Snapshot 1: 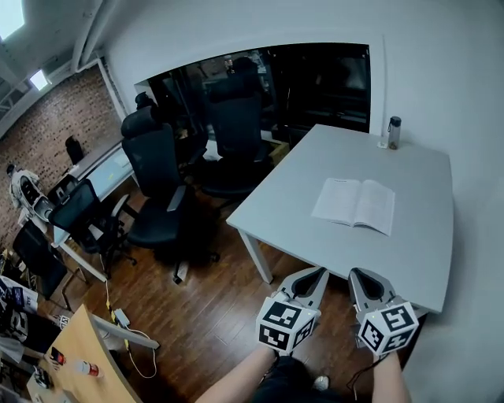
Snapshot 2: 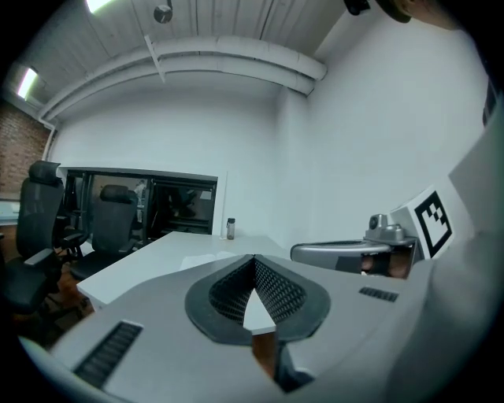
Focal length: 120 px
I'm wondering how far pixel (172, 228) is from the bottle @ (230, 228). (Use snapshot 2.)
99.0 cm.

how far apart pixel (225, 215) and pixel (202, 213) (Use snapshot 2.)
48.5 cm.

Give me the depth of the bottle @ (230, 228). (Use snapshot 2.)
105.3 cm.

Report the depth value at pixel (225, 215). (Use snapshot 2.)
118.8 cm.

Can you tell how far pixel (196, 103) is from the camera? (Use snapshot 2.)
117.2 cm.

